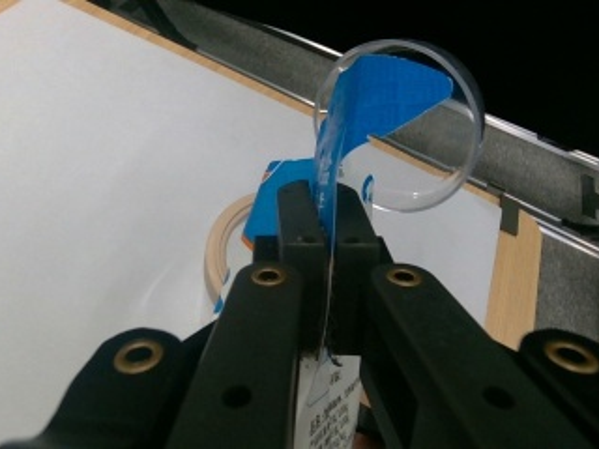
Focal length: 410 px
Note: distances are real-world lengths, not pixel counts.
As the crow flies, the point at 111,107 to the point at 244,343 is 34.3 centimetres.
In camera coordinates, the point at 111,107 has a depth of 34.3 centimetres.
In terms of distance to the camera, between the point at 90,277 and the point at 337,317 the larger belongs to the point at 90,277.
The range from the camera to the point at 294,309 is 6.9 centimetres.
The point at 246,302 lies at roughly 7.0 centimetres from the camera.
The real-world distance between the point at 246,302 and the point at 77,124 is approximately 32.4 centimetres.
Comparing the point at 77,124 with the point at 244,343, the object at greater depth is the point at 77,124.
